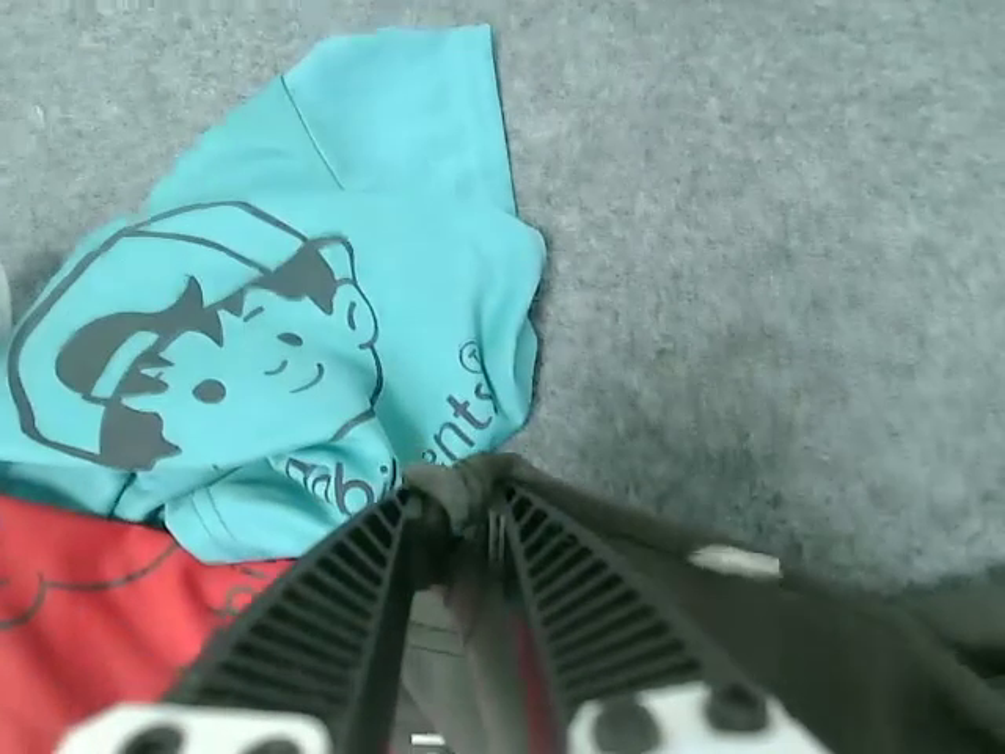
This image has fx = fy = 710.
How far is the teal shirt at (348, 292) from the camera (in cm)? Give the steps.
Actual span ≈ 19.9 cm
Endpoints: (78, 503), (509, 167)
Span in the image = √((509 − 78)² + (503 − 167)²) = 546 px
Distance = focal length × actual span / span in the image = 710 × 19.9 / 546 = 25.9 cm
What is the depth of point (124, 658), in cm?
21.7
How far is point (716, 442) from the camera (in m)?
0.27
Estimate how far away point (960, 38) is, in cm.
29.3
